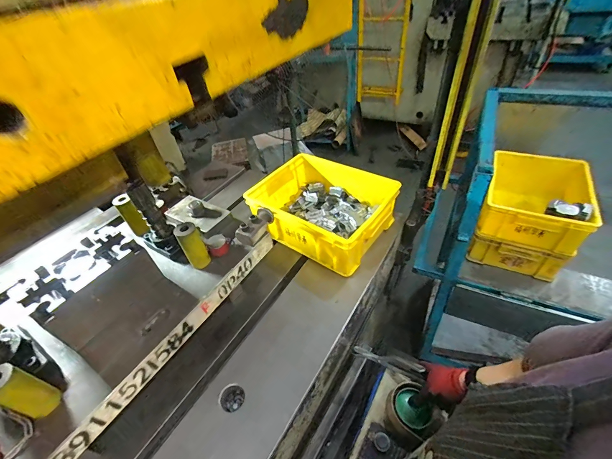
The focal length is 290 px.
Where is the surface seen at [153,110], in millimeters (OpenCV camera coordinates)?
(-136, -106, 261)

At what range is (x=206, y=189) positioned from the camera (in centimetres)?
111.0

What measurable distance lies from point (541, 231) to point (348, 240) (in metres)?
0.619

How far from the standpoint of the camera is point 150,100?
257mm

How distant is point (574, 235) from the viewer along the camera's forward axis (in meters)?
0.807

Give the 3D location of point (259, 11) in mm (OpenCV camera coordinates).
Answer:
(-52, -241, 324)

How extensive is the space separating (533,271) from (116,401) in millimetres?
1152

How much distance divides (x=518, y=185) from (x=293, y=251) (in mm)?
1007

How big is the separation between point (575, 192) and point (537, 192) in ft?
0.375

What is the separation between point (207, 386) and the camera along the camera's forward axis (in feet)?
1.853

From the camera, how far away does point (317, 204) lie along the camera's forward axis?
0.891 metres

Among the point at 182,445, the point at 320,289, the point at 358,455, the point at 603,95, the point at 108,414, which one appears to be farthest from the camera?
the point at 603,95

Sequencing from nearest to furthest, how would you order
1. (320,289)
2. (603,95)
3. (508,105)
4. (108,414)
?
(108,414) < (320,289) < (603,95) < (508,105)

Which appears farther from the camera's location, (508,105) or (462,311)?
(508,105)

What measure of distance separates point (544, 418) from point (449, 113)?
0.639 m

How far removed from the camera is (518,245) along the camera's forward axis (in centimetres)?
90.5

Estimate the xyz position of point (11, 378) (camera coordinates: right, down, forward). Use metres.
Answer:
(-0.381, 0.192, 0.379)

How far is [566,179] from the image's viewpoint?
1061mm

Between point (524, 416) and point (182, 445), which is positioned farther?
point (182, 445)

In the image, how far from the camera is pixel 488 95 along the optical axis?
110.7 cm

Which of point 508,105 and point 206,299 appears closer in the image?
point 206,299

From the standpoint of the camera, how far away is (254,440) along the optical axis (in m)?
0.529

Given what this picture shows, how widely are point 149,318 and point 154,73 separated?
0.433 meters
